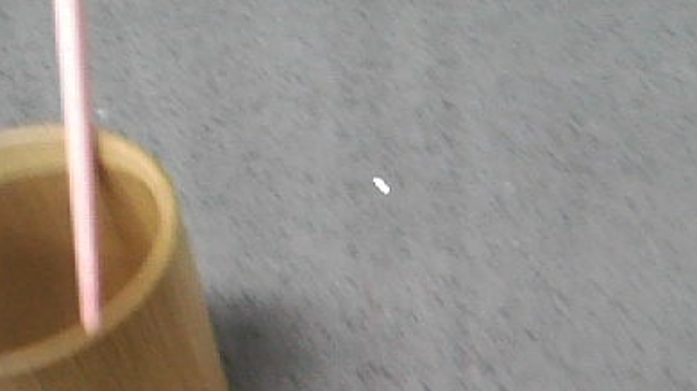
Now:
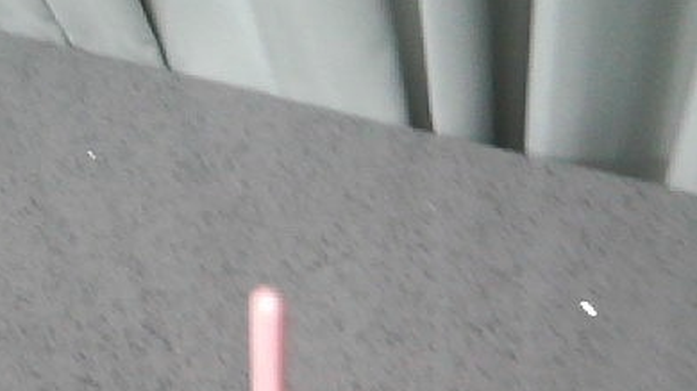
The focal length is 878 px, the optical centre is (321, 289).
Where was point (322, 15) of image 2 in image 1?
out of view
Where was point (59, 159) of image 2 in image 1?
out of view
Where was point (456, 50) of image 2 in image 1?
out of view
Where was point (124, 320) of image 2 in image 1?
out of view
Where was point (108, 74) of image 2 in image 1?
out of view
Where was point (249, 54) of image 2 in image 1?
out of view
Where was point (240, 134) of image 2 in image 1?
out of view
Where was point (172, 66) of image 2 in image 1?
out of view
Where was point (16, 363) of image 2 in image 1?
out of view
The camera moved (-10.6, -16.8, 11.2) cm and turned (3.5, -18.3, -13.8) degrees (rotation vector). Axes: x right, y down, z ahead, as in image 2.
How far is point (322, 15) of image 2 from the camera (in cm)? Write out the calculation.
In image 1: out of view, so can't triangulate
Estimated depth ≈ 52.4 cm
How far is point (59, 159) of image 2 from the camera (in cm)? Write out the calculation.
In image 1: out of view, so can't triangulate
Estimated depth ≈ 58.6 cm
